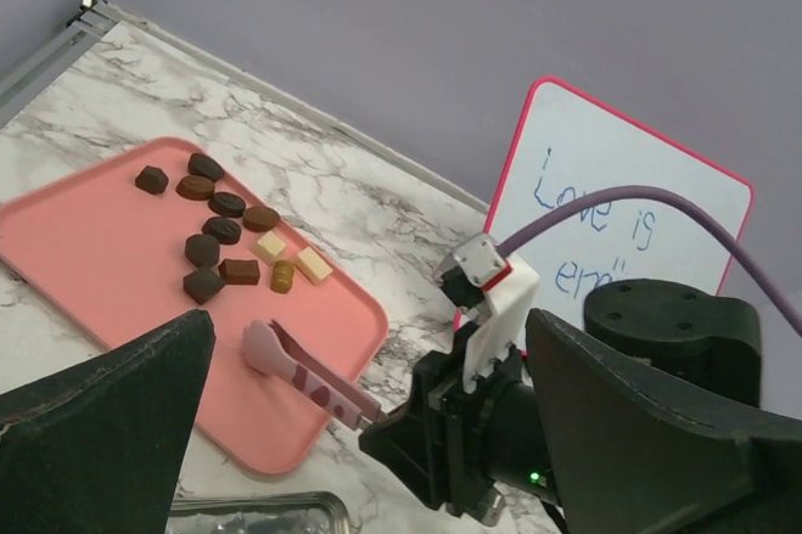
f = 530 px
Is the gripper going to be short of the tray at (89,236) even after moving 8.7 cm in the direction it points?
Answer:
Yes
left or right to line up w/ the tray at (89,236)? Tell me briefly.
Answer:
Left, judging by the image.
